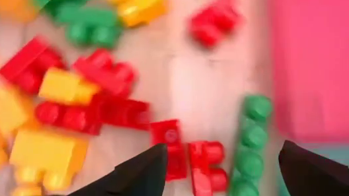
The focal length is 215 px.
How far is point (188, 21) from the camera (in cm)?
28.1
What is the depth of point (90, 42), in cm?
27.2
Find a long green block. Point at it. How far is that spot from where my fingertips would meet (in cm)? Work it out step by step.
Where the fingertips would meet: pixel (223, 151), depth ≈ 10.9 cm
Long green block: pixel (250, 150), depth ≈ 23.3 cm
Forward = object depth − fingertip depth = 23.3 − 10.9 = 12.4 cm
Right of the fingertips ≈ 4.2 cm
Down from the fingertips ≈ 2.0 cm
Distance = √(forward² + right² + down²) = √(12.4² + 4.2² + 2.0²) = 13.2 cm
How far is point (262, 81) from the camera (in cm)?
27.4
